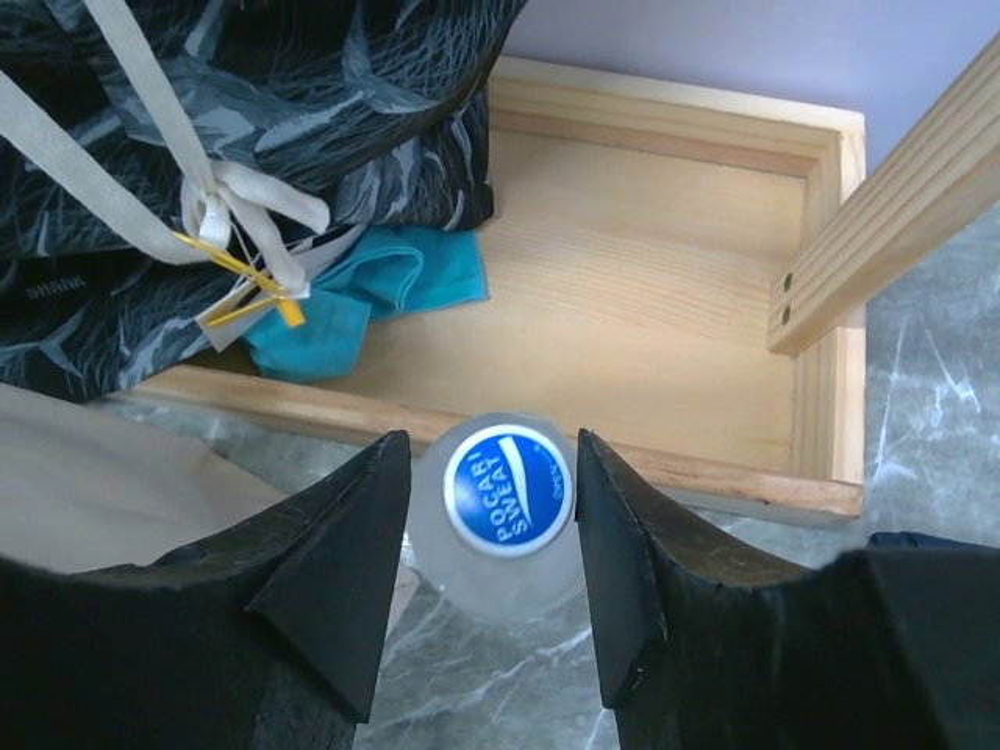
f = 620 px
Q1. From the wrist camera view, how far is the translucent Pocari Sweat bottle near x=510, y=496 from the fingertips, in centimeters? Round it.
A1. About 2 cm

